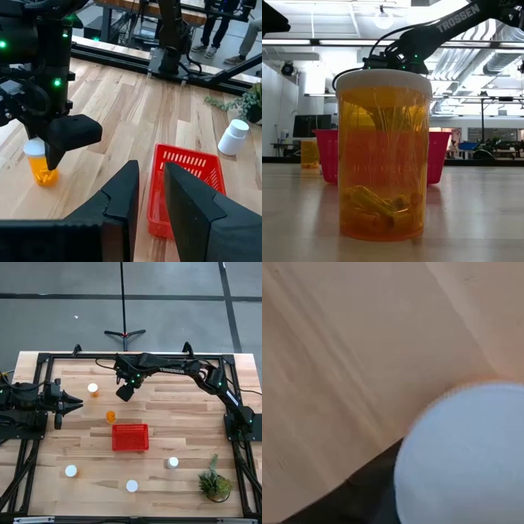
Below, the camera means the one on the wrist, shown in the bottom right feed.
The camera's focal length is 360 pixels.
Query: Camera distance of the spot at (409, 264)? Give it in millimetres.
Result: 142 mm
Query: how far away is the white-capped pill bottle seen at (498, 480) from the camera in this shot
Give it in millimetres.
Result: 73 mm
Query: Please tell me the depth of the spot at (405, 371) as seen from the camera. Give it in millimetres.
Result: 148 mm
